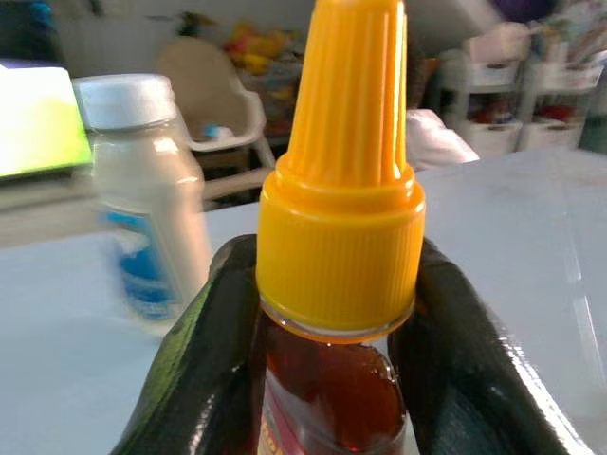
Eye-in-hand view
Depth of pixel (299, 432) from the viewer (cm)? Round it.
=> 8 centimeters
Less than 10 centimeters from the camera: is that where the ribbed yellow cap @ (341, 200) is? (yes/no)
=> yes
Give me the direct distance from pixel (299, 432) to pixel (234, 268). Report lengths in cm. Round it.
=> 4 centimeters
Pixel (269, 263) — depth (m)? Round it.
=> 0.06 meters
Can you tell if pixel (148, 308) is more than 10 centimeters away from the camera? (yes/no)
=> yes
